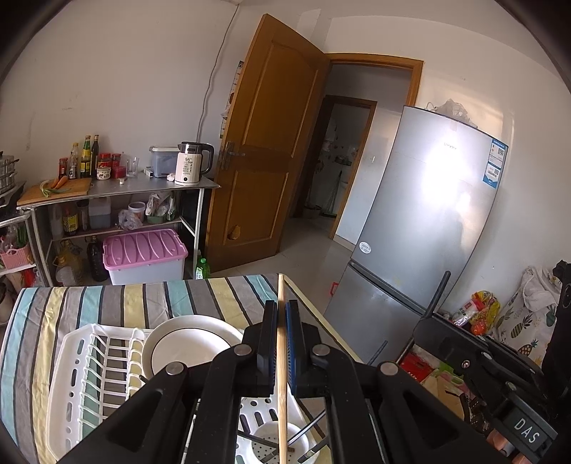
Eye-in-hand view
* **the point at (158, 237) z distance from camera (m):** 1.29
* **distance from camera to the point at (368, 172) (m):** 2.49
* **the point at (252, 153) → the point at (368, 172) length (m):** 1.73
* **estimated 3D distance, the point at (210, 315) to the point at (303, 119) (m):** 1.63
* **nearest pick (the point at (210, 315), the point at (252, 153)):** point at (210, 315)
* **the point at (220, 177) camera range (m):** 1.30
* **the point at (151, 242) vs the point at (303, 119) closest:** point at (151, 242)
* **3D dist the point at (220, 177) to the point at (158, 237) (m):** 0.57
